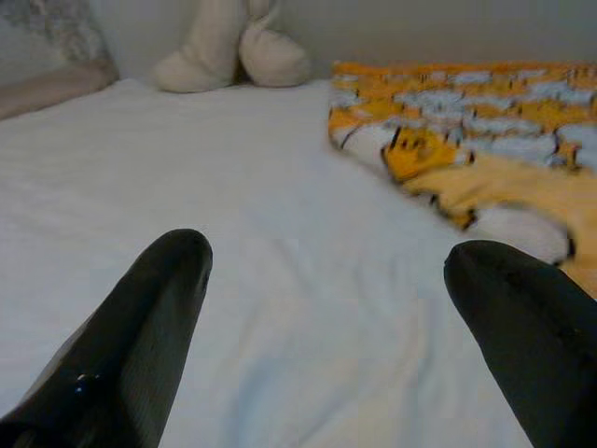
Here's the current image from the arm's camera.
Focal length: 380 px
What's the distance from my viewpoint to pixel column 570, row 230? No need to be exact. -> 34 cm
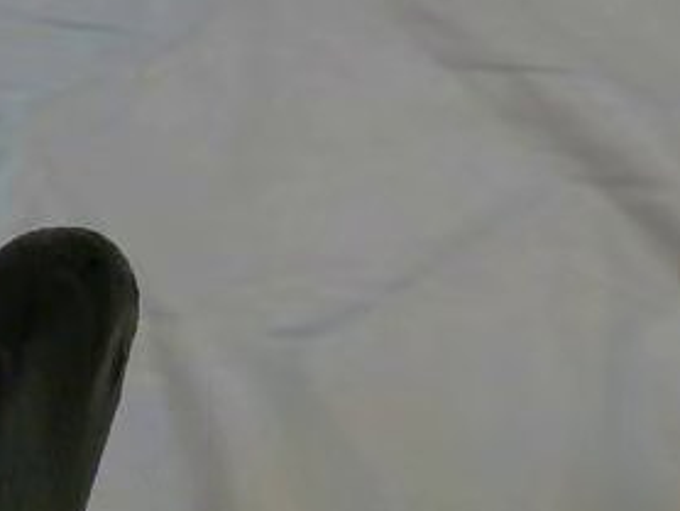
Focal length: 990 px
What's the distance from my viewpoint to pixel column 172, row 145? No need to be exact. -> 25 cm
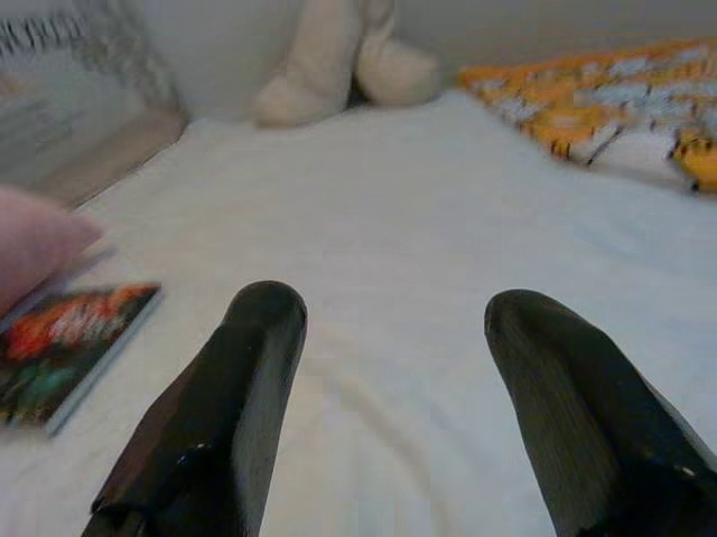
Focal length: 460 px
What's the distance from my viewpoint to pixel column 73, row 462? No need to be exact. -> 31 cm
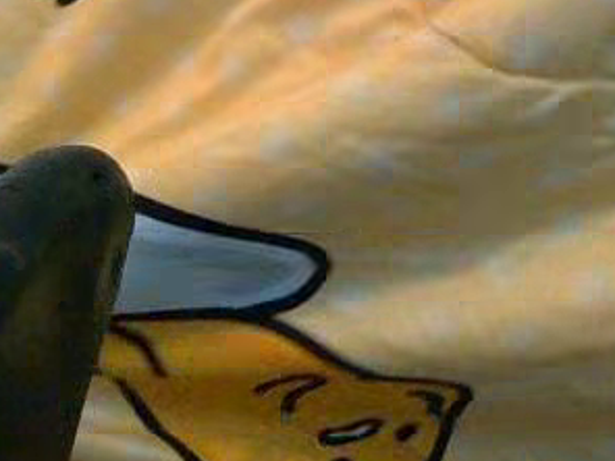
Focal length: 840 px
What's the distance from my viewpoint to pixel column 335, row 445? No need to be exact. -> 32 cm
